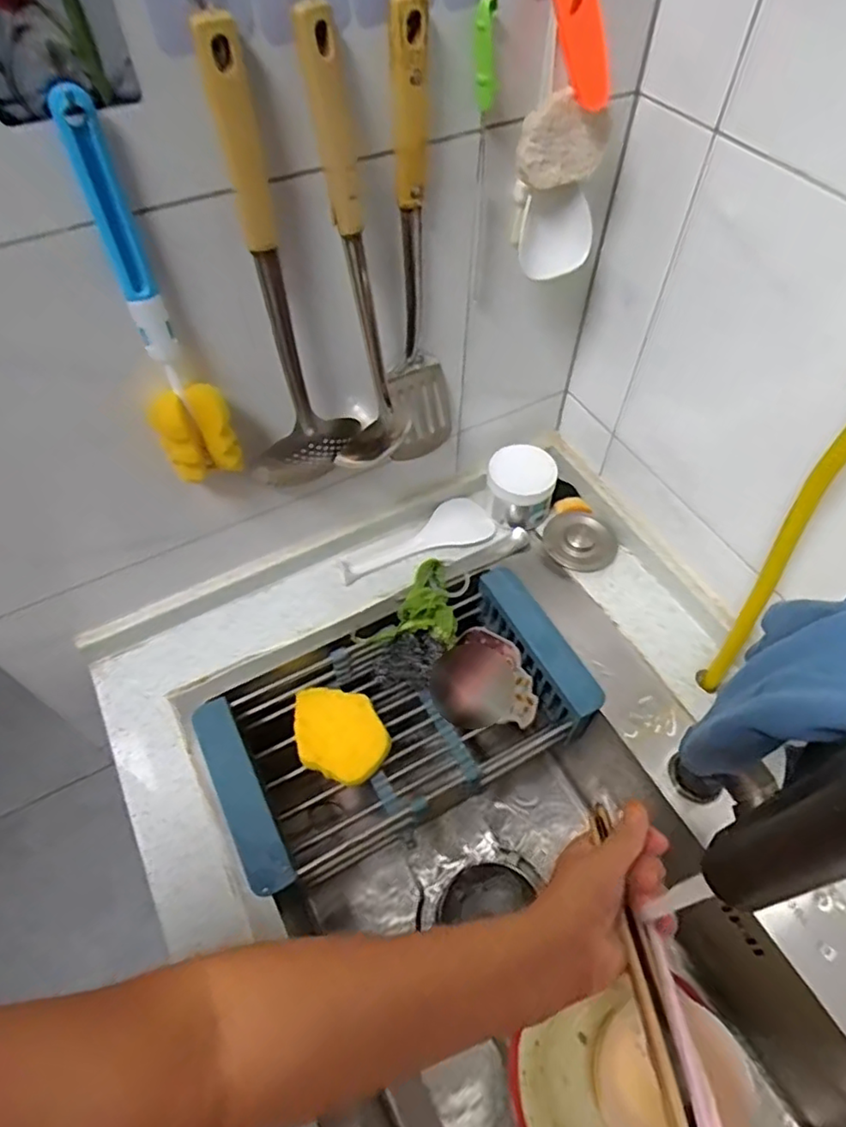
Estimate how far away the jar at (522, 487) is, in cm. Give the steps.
Edge pixels: (527, 444), (527, 531)
Actual size parallel to the image plane ≈ 10.1 cm
Size in the image = 531 - 444 = 87 px
Focal length ≈ 630 px
Depth = focal length · actual size / size in the image = 630 · 10.1 / 87 = 73.1 cm
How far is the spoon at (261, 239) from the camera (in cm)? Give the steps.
Edge pixels: (228, 15), (300, 484)
Actual size parallel to the image plane ≈ 34.4 cm
Size in the image = √((300 - 228)² + (484 - 15)²) = 474 px
Depth = focal length · actual size / size in the image = 630 · 34.4 / 474 = 45.7 cm
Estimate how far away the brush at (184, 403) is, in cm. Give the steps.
Edge pixels: (48, 92), (217, 471)
Actual size parallel to the image plane ≈ 27.9 cm
Size in the image = √((217 - 48)² + (471 - 92)²) = 415 px
Depth = focal length · actual size / size in the image = 630 · 27.9 / 415 = 42.4 cm
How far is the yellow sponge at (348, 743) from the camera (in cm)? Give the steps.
Edge pixels: (340, 690), (341, 785)
Actual size parallel to the image plane ≈ 10.1 cm
Size in the image = √((341 - 340)² + (785 - 690)²) = 95 px
Depth = focal length · actual size / size in the image = 630 · 10.1 / 95 = 67.0 cm
